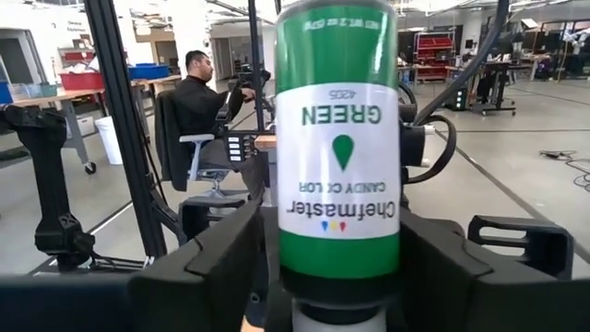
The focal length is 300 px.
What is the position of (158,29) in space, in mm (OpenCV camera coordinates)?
(-2317, -2297, 5081)

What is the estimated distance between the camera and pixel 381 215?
79mm

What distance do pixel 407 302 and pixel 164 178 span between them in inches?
99.27

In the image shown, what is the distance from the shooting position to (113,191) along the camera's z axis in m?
3.276

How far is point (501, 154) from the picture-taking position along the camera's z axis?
3.457 m

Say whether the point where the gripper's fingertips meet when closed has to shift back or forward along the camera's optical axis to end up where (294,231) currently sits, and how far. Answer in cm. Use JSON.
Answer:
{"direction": "back", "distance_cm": 2.7}

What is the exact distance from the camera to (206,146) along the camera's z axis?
2.378 metres

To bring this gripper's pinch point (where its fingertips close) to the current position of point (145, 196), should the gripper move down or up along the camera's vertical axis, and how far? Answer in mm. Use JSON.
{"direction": "down", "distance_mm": 46}

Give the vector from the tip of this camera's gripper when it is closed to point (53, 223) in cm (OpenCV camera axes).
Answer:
(-54.3, 11.4, 54.7)

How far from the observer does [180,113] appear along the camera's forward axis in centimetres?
227.6

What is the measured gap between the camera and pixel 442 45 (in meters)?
5.304

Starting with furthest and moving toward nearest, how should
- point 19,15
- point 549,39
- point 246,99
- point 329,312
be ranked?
1. point 549,39
2. point 19,15
3. point 246,99
4. point 329,312

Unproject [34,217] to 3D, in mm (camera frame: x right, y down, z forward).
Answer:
(-2447, 504, 2804)

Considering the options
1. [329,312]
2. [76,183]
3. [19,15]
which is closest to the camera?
[329,312]

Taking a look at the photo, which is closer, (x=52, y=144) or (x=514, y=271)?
(x=514, y=271)

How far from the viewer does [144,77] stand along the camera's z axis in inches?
183.69

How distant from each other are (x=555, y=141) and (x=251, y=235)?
15.868 feet

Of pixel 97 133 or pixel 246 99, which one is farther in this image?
pixel 97 133

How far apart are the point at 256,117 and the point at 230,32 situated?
3.641 metres

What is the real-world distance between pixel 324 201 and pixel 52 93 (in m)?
4.177

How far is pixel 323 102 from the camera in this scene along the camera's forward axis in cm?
7.7

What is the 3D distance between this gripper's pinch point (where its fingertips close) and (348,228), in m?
0.032

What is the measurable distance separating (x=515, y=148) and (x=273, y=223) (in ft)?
14.415

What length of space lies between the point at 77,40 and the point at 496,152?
19.900ft

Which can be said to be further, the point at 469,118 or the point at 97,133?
the point at 469,118

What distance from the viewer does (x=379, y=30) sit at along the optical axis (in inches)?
3.02

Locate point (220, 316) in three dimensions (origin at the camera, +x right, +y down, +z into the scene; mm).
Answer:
(-16, 34, 67)
